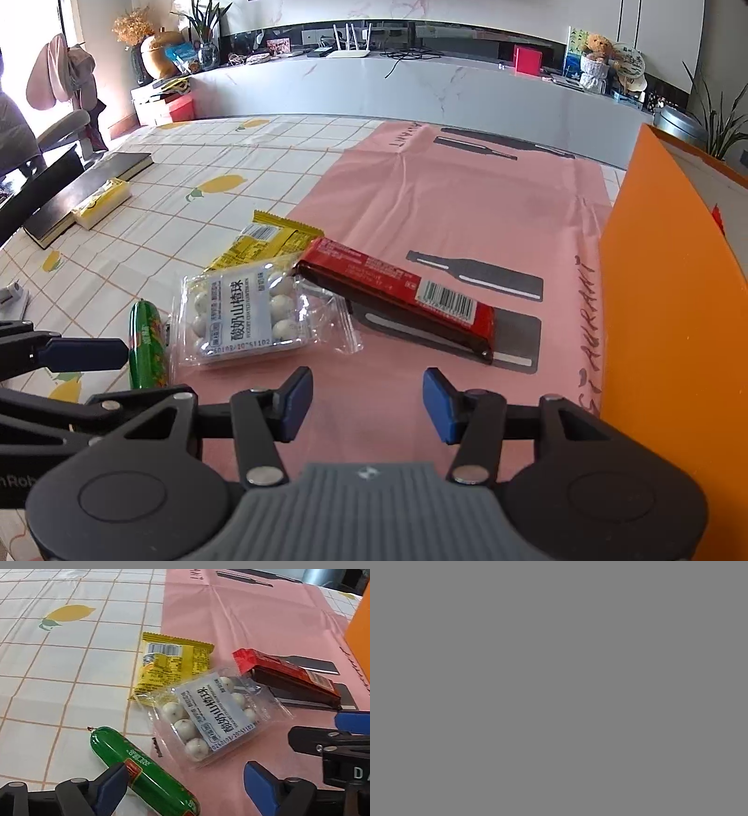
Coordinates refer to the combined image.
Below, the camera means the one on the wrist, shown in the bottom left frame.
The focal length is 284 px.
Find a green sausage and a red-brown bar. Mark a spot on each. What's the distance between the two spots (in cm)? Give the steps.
Green sausage: pixel (142, 775), depth ≈ 16.2 cm
Red-brown bar: pixel (293, 677), depth ≈ 22.6 cm
Difference in the image plane ≈ 13.2 cm
Depth difference = 22.6 - 16.2 = 6.4 cm
Total distance = sqrt(difference in the image plane^2 + depth difference^2) = sqrt(13.2^2 + 6.4^2) = 14.7 cm
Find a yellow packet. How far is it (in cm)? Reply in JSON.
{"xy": [171, 666], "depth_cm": 24.0}
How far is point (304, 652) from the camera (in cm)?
31.6
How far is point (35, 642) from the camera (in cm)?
25.6
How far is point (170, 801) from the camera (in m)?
0.155
